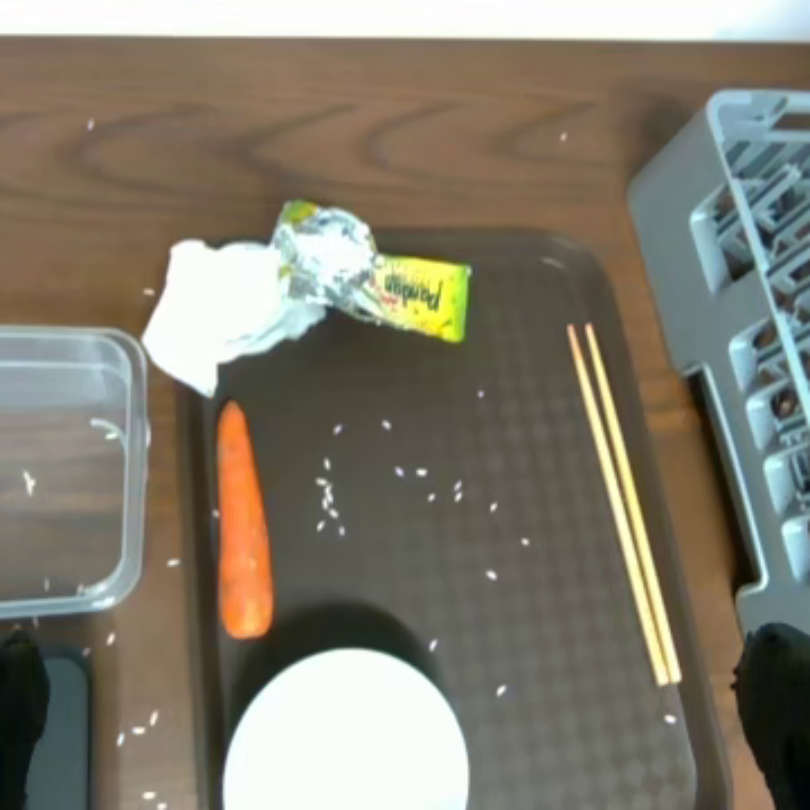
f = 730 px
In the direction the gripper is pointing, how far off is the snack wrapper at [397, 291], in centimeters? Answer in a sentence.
In the pointing direction, the distance still to close between the jaws and the snack wrapper at [397, 291] is 40.2 cm.
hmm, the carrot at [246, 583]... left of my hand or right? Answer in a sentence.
With respect to the fingers, the carrot at [246, 583] is located on the left.
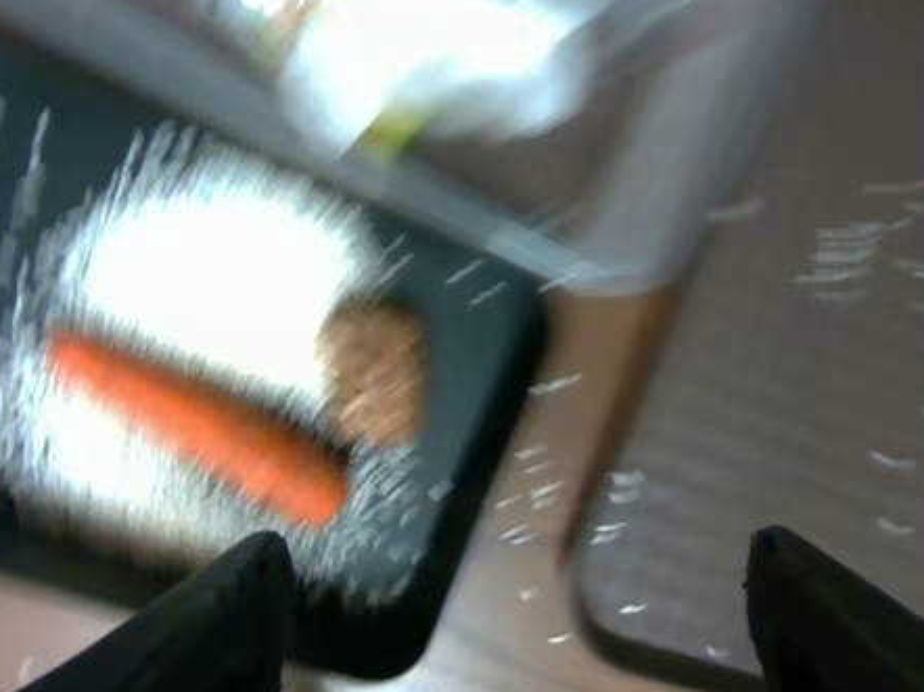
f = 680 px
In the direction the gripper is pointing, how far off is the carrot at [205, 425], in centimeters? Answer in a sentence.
In the pointing direction, the distance still to close between the jaws and the carrot at [205, 425] is 17.0 cm.
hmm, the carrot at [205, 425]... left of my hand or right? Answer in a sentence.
With respect to the fingers, the carrot at [205, 425] is located on the left.
